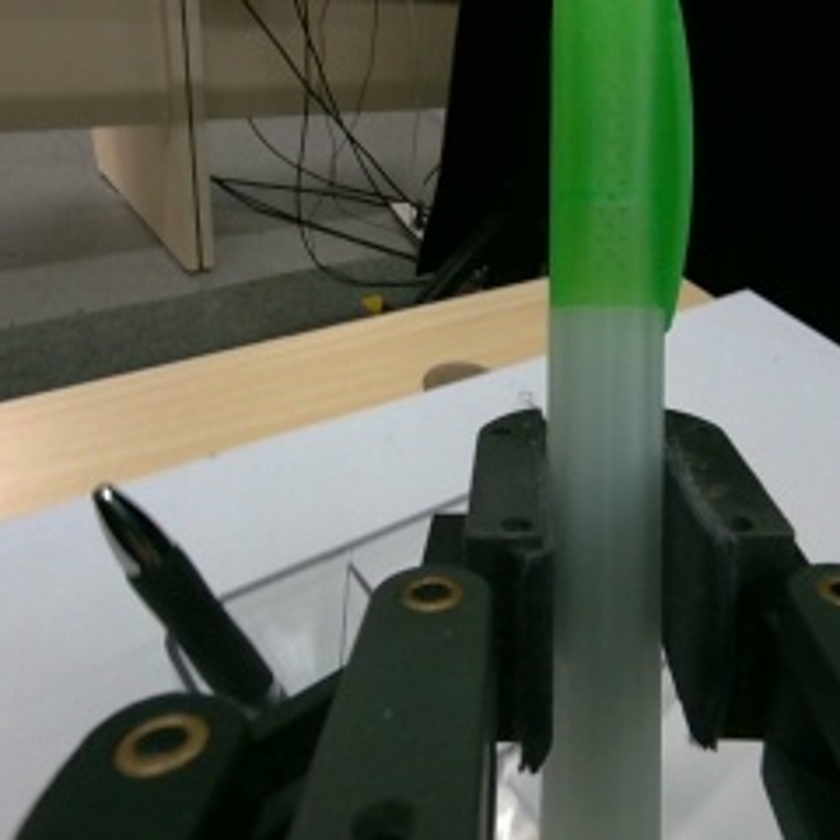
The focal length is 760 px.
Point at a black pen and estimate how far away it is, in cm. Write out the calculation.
Pixel: (169, 586)
Opposite edges: (158, 615), (203, 582)
Size in the image = √((203 - 158)² + (615 - 582)²) = 56 px
Physical size ≈ 1.0 cm
Depth = focal length × physical size / size in the image = 760 × 1.0 / 56 = 13.6 cm
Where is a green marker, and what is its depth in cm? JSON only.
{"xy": [621, 82], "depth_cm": 8.8}
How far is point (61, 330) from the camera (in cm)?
144.6
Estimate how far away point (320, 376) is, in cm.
42.5
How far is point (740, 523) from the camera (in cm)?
7.7
